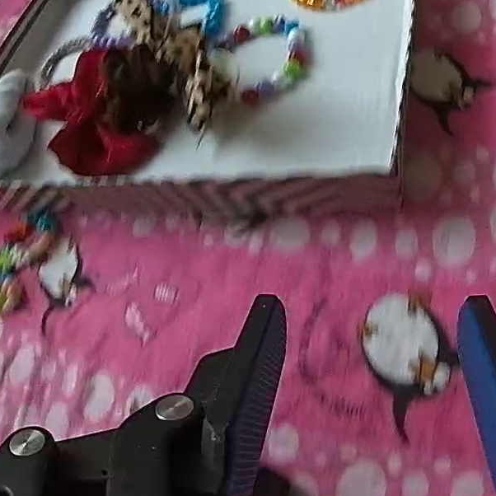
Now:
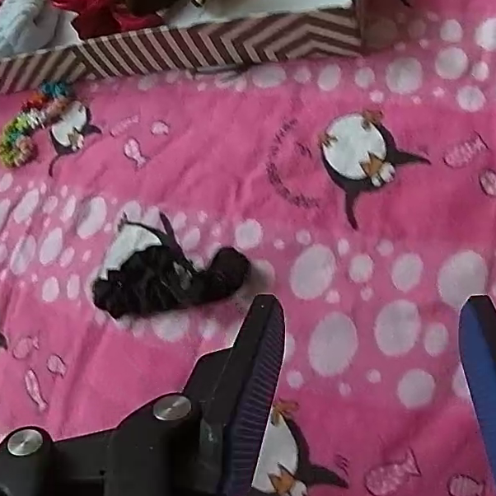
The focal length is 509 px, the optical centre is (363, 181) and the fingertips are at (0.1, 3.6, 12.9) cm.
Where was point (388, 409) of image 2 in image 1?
out of view
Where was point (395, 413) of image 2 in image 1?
out of view
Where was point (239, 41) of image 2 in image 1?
[252, 196]
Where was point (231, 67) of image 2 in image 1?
[243, 219]
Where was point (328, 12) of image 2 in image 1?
[361, 176]
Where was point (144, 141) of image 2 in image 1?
[147, 308]
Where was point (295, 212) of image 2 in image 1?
[336, 421]
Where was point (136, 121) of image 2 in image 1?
[135, 279]
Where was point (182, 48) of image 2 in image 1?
[183, 198]
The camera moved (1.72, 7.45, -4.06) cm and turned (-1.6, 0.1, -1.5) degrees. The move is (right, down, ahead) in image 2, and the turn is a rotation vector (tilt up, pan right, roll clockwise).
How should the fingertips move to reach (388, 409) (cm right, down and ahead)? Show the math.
Match in image 1: out of view, so can't triangulate
Depth ≈ 17.5 cm
Right of the camera ≈ 0.9 cm
Down from the camera ≈ 8.5 cm
Offset = (right, down, depth) - fingertips = (0.9, 8.5, 17.5) - (0.1, 3.6, 12.9) = (0.8, 4.9, 4.6) cm
Between the fingers? no
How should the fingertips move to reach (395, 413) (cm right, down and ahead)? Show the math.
Match in image 1: out of view, so can't triangulate
Depth ≈ 17.4 cm
Right of the camera ≈ 1.2 cm
Down from the camera ≈ 8.5 cm
Offset = (right, down, depth) - fingertips = (1.2, 8.5, 17.4) - (0.1, 3.6, 12.9) = (1.1, 4.9, 4.5) cm
Between the fingers? no
